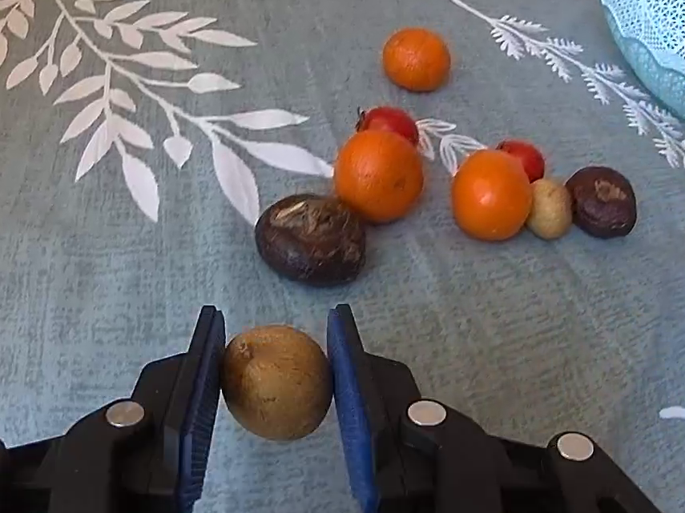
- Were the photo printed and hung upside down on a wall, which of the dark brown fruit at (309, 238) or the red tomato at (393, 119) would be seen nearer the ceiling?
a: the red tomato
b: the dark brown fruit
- b
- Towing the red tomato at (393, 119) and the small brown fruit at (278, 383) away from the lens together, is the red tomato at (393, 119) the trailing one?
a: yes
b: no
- b
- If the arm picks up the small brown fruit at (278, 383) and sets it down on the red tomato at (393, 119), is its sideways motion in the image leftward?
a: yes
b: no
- b
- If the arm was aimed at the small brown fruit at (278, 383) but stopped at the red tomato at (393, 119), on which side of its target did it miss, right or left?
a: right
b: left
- a
